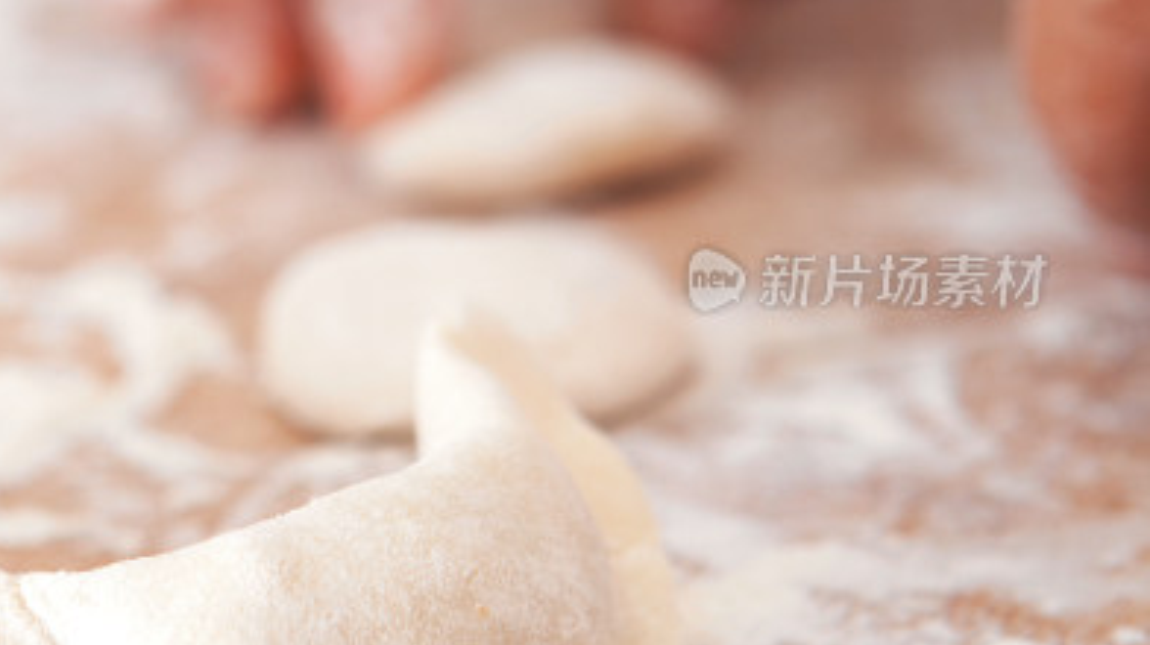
[request] Please estimate how far the flour-covered dough seen at x=356, y=631 lies from the round dough disc seen at x=476, y=268. Tell me briefly.
[reply] ~0.083 metres
[request] Check whether the distance from the camera to the round dough disc seen at x=476, y=268 is below 0.2 metres. Write 1 for yes and 0 for no.
[reply] 0
[request] Tell me how far into the scene the point at x=13, y=338 sits, measured from the camera. Tell me briefly.
[reply] It's about 0.352 metres away.
[request] Give the 3D distance separating the point at x=802, y=194 and the point at x=13, y=338. Tell me briefly.
[reply] Somewhere around 0.092 metres.
